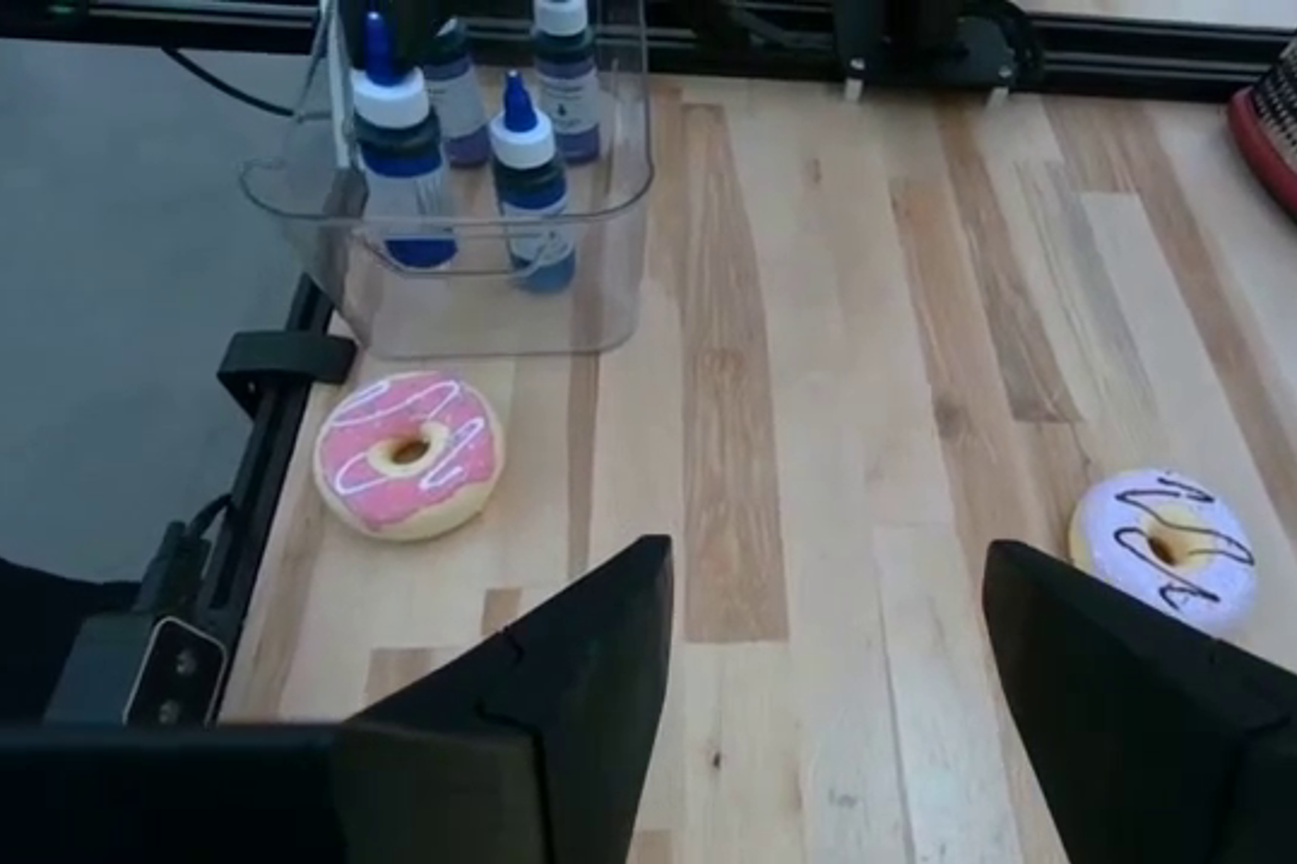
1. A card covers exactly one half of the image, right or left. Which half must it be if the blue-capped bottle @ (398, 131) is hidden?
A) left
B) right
A
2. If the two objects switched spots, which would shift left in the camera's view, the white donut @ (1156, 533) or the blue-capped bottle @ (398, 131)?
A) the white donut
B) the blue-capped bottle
A
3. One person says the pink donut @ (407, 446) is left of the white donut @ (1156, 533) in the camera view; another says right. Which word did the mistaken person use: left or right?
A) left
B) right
B
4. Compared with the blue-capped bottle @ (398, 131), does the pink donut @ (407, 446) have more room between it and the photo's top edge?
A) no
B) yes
B
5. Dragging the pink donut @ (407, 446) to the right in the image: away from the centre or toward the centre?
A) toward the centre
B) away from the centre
A
